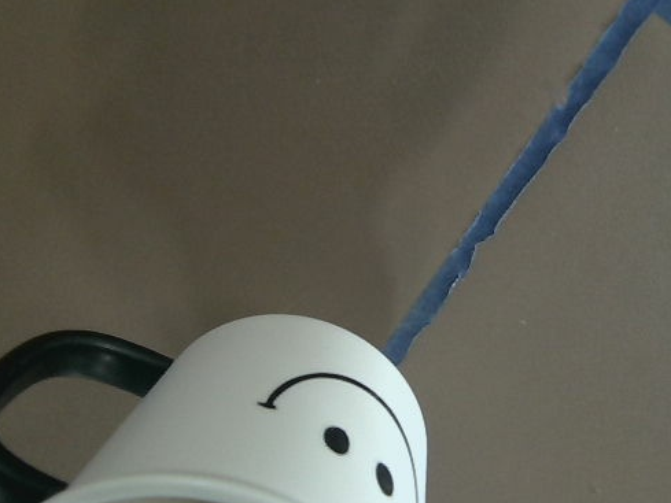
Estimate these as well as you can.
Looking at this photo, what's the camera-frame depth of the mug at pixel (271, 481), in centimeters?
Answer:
12.0 centimetres
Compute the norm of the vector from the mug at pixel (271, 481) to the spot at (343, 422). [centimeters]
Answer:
2.7 centimetres
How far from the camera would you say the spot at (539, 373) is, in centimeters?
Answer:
25.5 centimetres
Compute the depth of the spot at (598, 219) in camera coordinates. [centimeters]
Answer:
23.6 centimetres
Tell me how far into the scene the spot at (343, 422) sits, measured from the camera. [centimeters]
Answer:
14.3 centimetres
